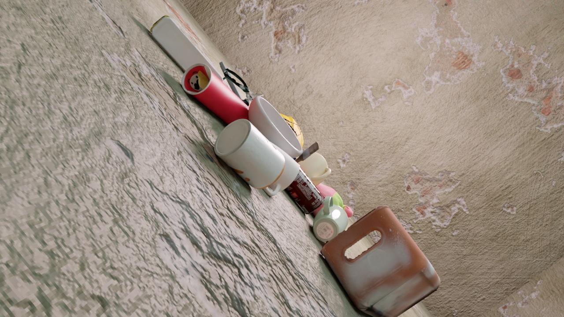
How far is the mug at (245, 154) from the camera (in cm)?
71.4
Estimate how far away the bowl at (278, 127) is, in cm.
97.9
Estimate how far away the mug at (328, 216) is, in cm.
101.3
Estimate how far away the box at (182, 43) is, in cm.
98.6
